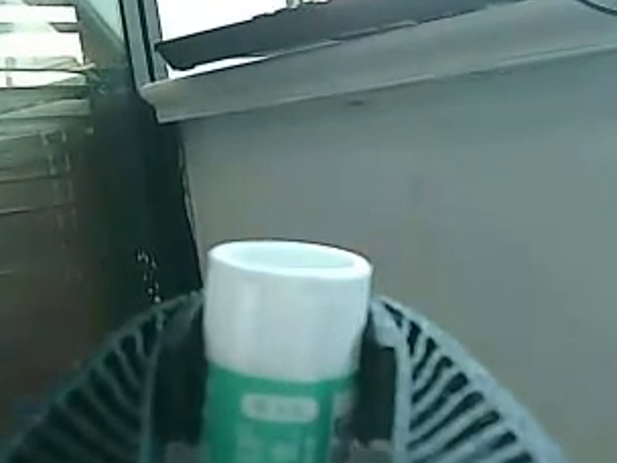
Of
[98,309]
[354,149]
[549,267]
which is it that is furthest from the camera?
[98,309]

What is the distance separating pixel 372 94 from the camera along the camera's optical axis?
553mm

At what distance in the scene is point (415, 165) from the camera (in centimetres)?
54.1

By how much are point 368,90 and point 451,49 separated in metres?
0.075

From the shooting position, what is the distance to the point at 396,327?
0.377 ft

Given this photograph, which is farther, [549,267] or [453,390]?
[549,267]

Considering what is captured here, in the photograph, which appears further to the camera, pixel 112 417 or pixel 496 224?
pixel 496 224

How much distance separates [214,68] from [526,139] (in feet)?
0.767

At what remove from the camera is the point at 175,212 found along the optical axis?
28.70 inches

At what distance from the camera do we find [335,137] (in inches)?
23.03

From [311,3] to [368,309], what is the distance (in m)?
0.431

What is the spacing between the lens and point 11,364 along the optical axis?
2.224 ft

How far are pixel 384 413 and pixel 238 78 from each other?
0.509 meters

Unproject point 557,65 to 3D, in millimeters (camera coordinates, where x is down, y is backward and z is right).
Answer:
(-83, -453, 125)

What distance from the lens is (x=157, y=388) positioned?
107 millimetres

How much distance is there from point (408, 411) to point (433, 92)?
1.410ft

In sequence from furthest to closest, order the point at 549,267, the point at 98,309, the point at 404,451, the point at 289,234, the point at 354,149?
1. the point at 98,309
2. the point at 289,234
3. the point at 354,149
4. the point at 549,267
5. the point at 404,451

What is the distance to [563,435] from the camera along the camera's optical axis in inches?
20.03

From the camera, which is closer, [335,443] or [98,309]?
[335,443]

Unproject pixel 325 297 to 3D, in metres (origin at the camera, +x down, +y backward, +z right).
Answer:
(0.008, -0.107, 0.002)

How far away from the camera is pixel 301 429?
109 millimetres

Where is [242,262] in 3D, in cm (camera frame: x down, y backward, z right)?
(0.4, -10.9, -0.8)

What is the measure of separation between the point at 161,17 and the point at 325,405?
64.0 centimetres
